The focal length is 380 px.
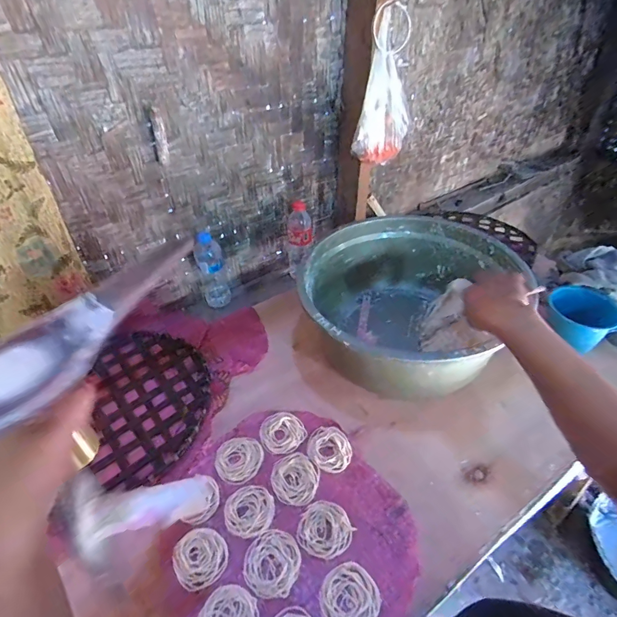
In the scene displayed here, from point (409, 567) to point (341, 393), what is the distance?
0.296m

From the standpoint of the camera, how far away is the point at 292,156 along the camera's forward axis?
3.326 ft

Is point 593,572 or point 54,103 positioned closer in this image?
point 54,103

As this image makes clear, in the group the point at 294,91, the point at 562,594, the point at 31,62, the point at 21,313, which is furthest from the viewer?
the point at 562,594

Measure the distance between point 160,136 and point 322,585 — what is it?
2.687 ft

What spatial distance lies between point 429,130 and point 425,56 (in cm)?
22.1

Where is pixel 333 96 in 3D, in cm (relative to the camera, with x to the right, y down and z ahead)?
(6.4, -54.1, 97.8)

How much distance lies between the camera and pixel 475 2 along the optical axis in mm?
1086

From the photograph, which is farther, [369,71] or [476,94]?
[476,94]

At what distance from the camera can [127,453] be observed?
626 millimetres

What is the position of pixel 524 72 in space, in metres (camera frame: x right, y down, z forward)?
(0.766, -0.836, 1.358)

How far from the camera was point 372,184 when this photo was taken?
1202 mm

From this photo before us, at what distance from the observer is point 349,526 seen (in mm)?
542

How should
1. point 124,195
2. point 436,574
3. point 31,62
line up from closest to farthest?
point 436,574 < point 31,62 < point 124,195

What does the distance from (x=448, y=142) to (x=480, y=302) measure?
39.96 inches

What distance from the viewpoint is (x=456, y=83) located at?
3.881ft

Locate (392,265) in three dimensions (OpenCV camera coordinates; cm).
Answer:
(20.1, -10.4, 91.5)

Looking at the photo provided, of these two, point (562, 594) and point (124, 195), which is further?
point (562, 594)

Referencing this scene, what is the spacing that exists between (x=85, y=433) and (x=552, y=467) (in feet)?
2.092

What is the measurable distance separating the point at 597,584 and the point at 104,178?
6.098 ft

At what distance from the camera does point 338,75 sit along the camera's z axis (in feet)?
3.118

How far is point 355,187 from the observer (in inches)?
42.36

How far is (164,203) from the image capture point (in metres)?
0.890
